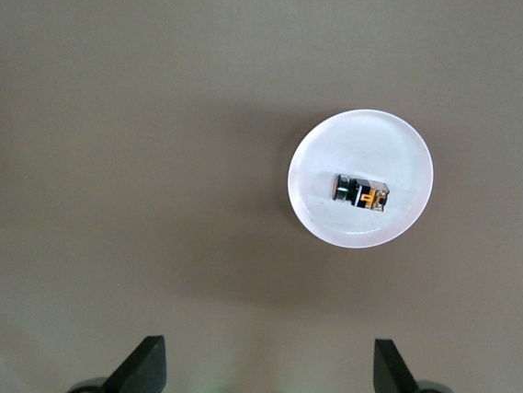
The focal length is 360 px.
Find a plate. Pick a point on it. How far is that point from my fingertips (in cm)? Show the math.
Where the fingertips would meet: pixel (273, 347), depth ≈ 16.4 cm
Plate: pixel (362, 143), depth ≈ 44.9 cm
Ahead = object depth − fingertip depth = 44.9 − 16.4 = 28.5 cm
Right of the fingertips ≈ 9.4 cm
Down from the fingertips ≈ -15.4 cm
Straight-line distance = √(ahead² + right² + down²) = √(28.5² + 9.4² + (-15.4)²) = 33.7 cm
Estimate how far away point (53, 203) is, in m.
0.494
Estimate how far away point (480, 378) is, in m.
0.608
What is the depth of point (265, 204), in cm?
49.0
